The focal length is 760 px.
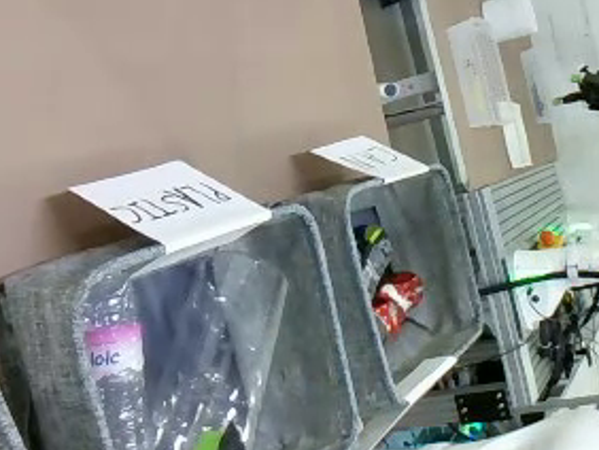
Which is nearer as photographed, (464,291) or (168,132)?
(168,132)

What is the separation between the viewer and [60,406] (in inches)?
16.73

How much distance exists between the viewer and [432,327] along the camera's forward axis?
0.916 metres

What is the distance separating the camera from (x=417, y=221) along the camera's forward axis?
0.924 metres

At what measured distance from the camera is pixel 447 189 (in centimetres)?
93.0

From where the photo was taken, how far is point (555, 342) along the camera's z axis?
79.58 inches

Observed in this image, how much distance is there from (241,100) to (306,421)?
1.066 feet

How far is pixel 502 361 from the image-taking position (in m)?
1.828

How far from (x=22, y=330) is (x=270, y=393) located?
279 mm

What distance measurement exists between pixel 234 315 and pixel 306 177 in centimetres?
24.5

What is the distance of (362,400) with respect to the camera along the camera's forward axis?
2.194 feet

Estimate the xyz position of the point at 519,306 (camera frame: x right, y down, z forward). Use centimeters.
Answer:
(53.4, 19.7, 180.3)

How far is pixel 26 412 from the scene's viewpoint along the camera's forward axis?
1.490 feet

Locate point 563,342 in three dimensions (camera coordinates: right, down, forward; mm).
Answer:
(747, 331, 2062)

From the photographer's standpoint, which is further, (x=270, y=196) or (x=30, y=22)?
(x=270, y=196)

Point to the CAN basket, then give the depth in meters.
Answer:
(440, 232), 0.927 meters

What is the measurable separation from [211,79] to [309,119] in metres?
0.184
